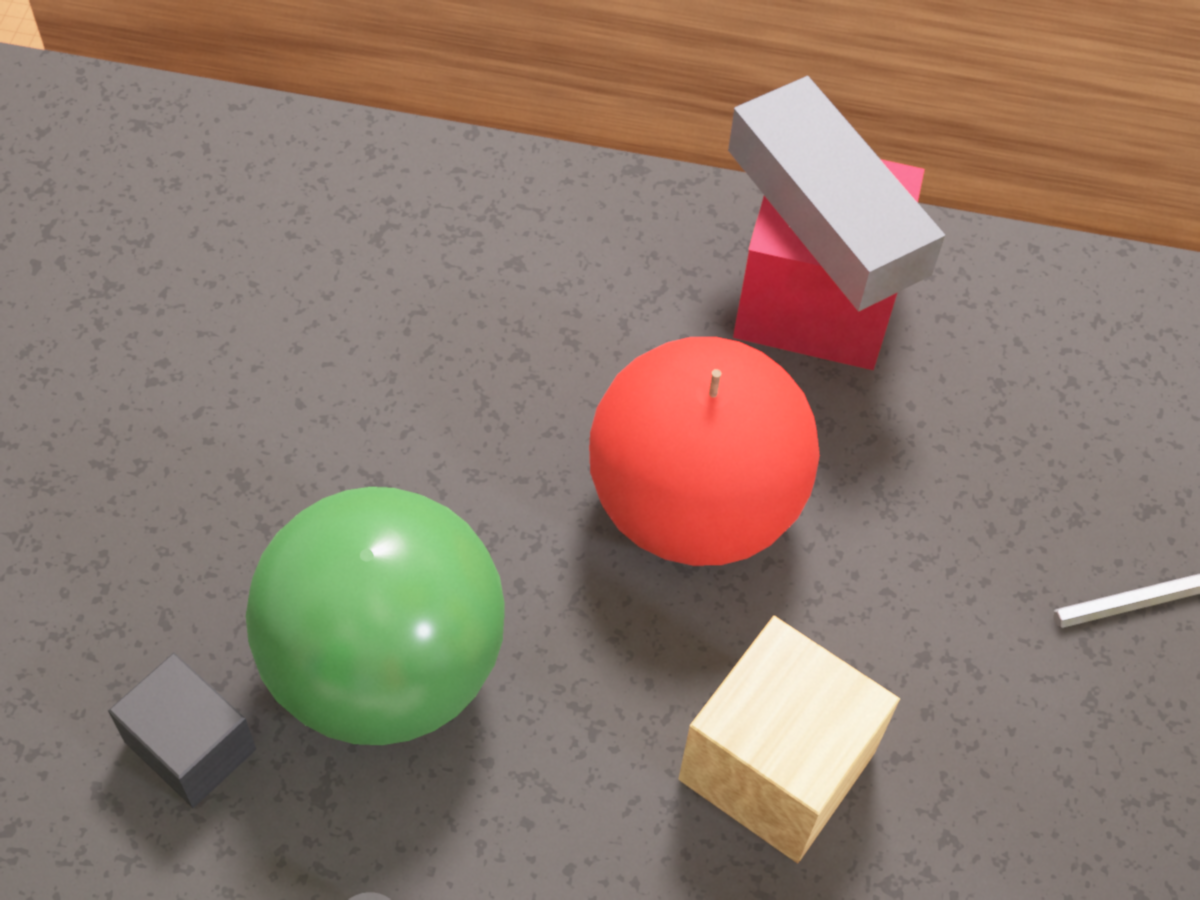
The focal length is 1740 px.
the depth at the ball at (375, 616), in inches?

17.0 inches.

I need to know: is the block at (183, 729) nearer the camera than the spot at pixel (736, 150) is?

Yes.

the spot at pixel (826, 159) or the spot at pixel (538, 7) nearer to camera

The spot at pixel (826, 159).

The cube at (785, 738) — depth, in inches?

17.6 inches.

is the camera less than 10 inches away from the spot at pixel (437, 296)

No.

